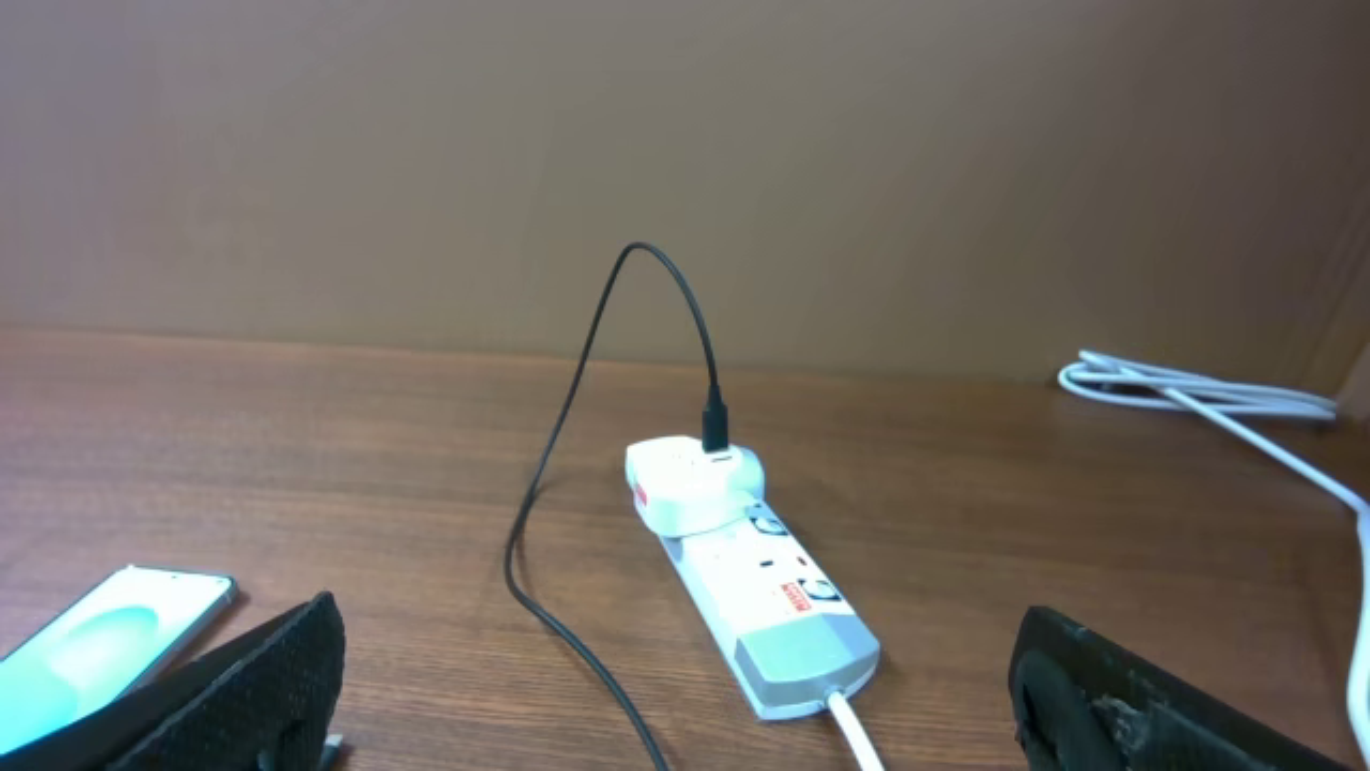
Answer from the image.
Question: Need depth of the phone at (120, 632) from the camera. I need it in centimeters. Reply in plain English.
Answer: The camera is separated from the phone at (120, 632) by 31.9 cm.

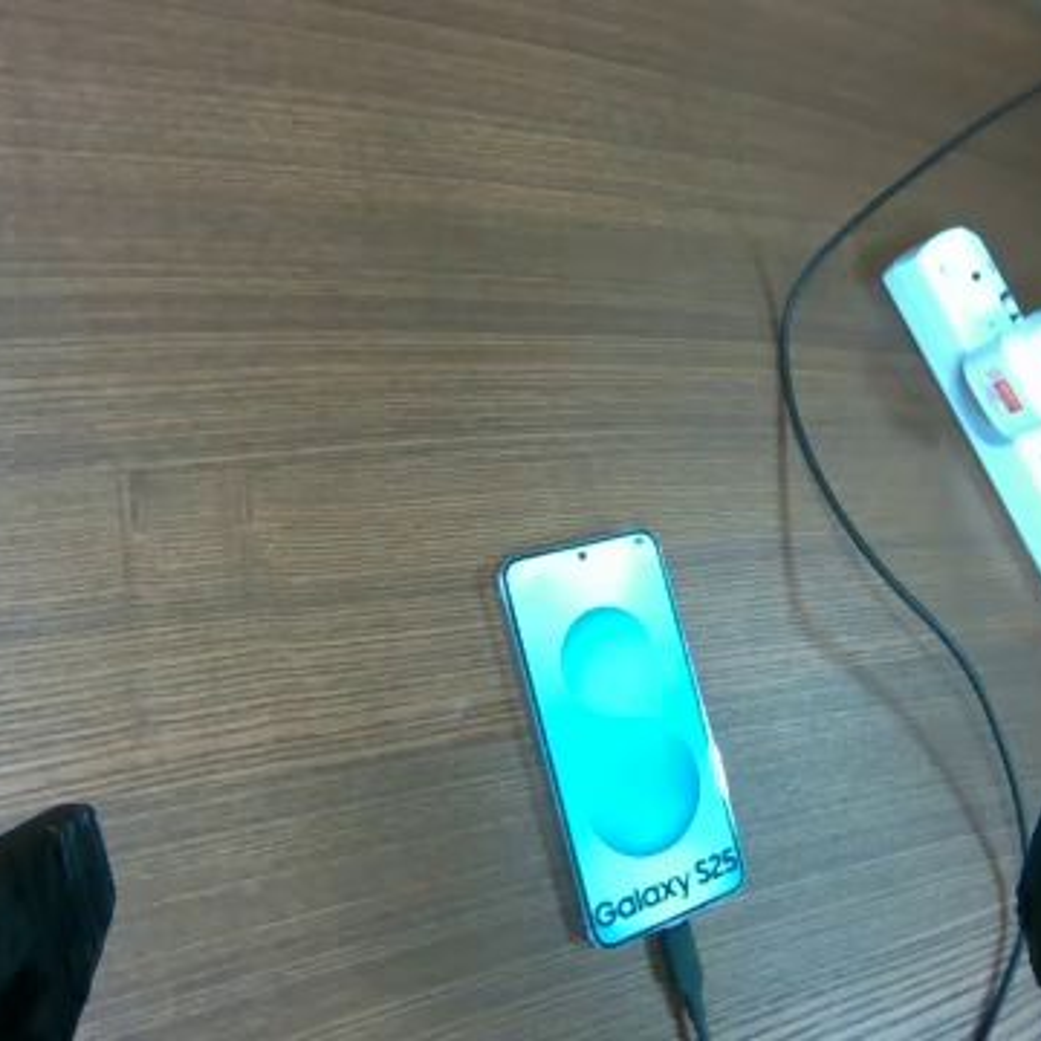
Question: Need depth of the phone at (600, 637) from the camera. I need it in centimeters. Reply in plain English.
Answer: The camera is separated from the phone at (600, 637) by 36.0 cm.

